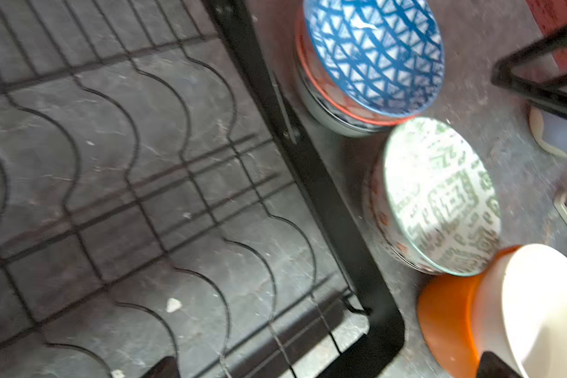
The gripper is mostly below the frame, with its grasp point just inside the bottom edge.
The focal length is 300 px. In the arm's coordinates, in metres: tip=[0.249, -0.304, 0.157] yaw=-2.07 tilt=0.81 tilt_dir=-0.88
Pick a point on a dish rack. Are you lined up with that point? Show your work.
Dish rack: at (366, 267)
Going straight down, the gripper lands at: (253, 324)
Gap right in the picture ~ 0.068 m
Gap up in the picture ~ 0.037 m
Picture right, in the arm's axes = (cos(yaw), sin(yaw)) = (cos(-2.07), sin(-2.07)) = (-0.479, -0.878)
Picture up, in the arm's axes = (-sin(yaw), cos(yaw)) = (0.878, -0.479)
Move = gap right * picture right + gap up * picture up = 0.068 * (-0.479, -0.878) + 0.037 * (0.878, -0.479) = (0.000, -0.077) m
Target = tip + move = (0.249, -0.304) + (0.000, -0.077) = (0.249, -0.381) m
Distance to move = sqrt(0.000**2 + (-0.077)**2) = 0.077 m
Lined up (within 0.02 m)? 0.077 >= 0.02, so no
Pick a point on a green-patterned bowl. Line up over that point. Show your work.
Green-patterned bowl: at (441, 193)
Going straight down, the gripper lands at: (253, 324)
Gap right in the picture ~ 0.158 m
Gap up in the picture ~ 0.102 m
Picture right, in the arm's axes = (cos(yaw), sin(yaw)) = (cos(-2.07), sin(-2.07)) = (-0.479, -0.878)
Picture up, in the arm's axes = (-sin(yaw), cos(yaw)) = (0.878, -0.479)
Move = gap right * picture right + gap up * picture up = 0.158 * (-0.479, -0.878) + 0.102 * (0.878, -0.479) = (0.014, -0.188) m
Target = tip + move = (0.249, -0.304) + (0.014, -0.188) = (0.263, -0.492) m
Distance to move = sqrt(0.014**2 + (-0.188)**2) = 0.189 m
Lined up before the move (within 0.02 m)? 0.189 >= 0.02, so no
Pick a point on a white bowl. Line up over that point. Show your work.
White bowl: at (552, 332)
Going straight down, the gripper lands at: (253, 324)
Gap right in the picture ~ 0.237 m
Gap up in the picture ~ -0.010 m
Picture right, in the arm's axes = (cos(yaw), sin(yaw)) = (cos(-2.07), sin(-2.07)) = (-0.479, -0.878)
Picture up, in the arm's axes = (-sin(yaw), cos(yaw)) = (0.878, -0.479)
Move = gap right * picture right + gap up * picture up = 0.237 * (-0.479, -0.878) + (-0.010) * (0.878, -0.479) = (-0.122, -0.203) m
Target = tip + move = (0.249, -0.304) + (-0.122, -0.203) = (0.127, -0.507) m
Distance to move = sqrt((-0.122)**2 + (-0.203)**2) = 0.237 m
Lined up before the move (within 0.02 m)? 0.237 >= 0.02, so no
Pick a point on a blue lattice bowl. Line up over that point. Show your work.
Blue lattice bowl: at (370, 32)
Going straight down, the gripper lands at: (253, 324)
Gap right in the picture ~ 0.078 m
Gap up in the picture ~ 0.223 m
Picture right, in the arm's axes = (cos(yaw), sin(yaw)) = (cos(-2.07), sin(-2.07)) = (-0.479, -0.878)
Picture up, in the arm's axes = (-sin(yaw), cos(yaw)) = (0.878, -0.479)
Move = gap right * picture right + gap up * picture up = 0.078 * (-0.479, -0.878) + 0.223 * (0.878, -0.479) = (0.158, -0.175) m
Target = tip + move = (0.249, -0.304) + (0.158, -0.175) = (0.407, -0.479) m
Distance to move = sqrt(0.158**2 + (-0.175)**2) = 0.236 m
Lined up before the move (within 0.02 m)? 0.236 >= 0.02, so no
